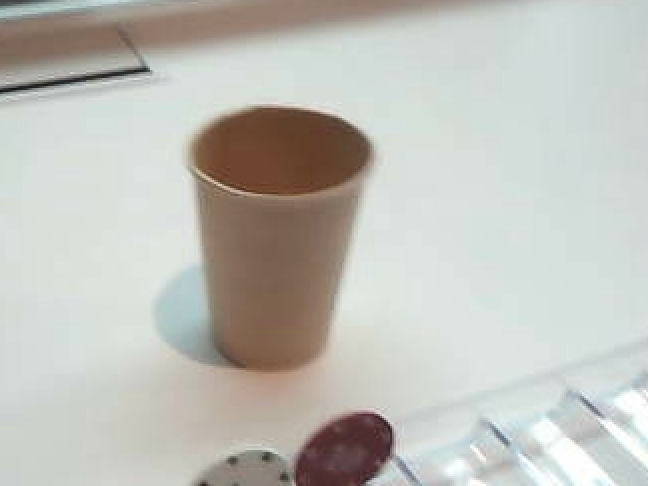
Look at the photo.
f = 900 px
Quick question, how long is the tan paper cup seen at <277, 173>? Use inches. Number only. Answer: 4.2
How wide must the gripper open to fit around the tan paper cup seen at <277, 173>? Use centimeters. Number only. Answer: 5.7
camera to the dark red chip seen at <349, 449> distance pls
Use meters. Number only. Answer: 0.305
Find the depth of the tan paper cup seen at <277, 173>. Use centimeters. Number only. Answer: 38.4
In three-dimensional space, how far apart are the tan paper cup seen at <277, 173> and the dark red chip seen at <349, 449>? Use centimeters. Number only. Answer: 12.5
